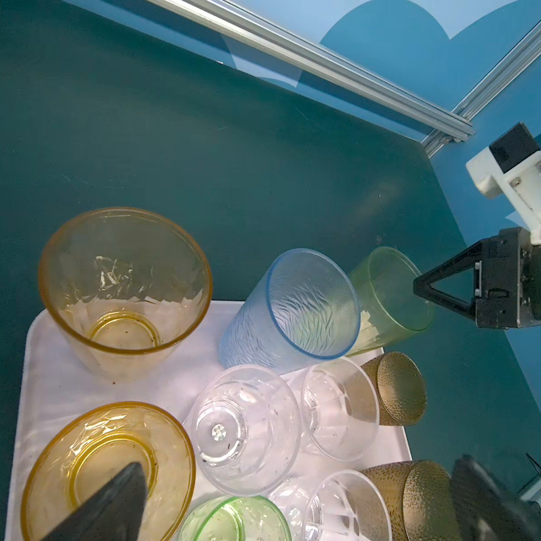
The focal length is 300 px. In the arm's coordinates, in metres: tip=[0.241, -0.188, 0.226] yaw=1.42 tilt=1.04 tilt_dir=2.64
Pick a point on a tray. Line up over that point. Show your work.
Tray: at (62, 389)
Where the gripper would land: (197, 471)
Offset right in the picture ≈ -0.090 m
Offset up in the picture ≈ 0.052 m
Picture right, in the arm's axes = (cos(yaw), sin(yaw)) = (cos(1.42), sin(1.42)) = (0.150, 0.989)
Picture up, in the arm's axes = (-sin(yaw), cos(yaw)) = (-0.989, 0.150)
Move = offset right × picture right + offset up × picture up = -0.090 × (0.150, 0.989) + 0.052 × (-0.989, 0.150) = (-0.065, -0.081) m
Target = tip + move = (0.241, -0.188) + (-0.065, -0.081) = (0.176, -0.269) m
Length of the move = √((-0.065)² + (-0.081)²) = 0.104 m
Lined up before the move (within 0.02 m)? 0.104 ≥ 0.02, so no
